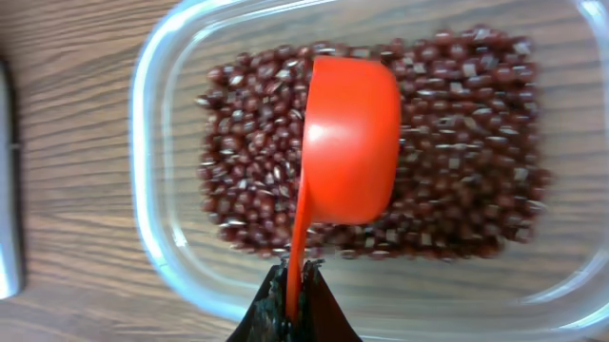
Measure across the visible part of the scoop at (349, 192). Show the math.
Physical span ≈ 2.8 cm
Edges: (300, 187), (390, 197)
Span in pixels = √((390 − 300)² + (197 − 187)²) = 91 px
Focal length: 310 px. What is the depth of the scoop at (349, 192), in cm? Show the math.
Distance = focal length × physical span ÷ span in pixels = 310 × 2.8 ÷ 91 = 9.5 cm
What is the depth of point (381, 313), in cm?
16.1
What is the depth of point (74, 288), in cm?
22.2
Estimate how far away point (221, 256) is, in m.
0.19
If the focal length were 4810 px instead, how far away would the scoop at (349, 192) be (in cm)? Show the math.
Distance = focal length × physical span ÷ span in pixels = 4810 × 2.8 ÷ 91 = 148.0 cm
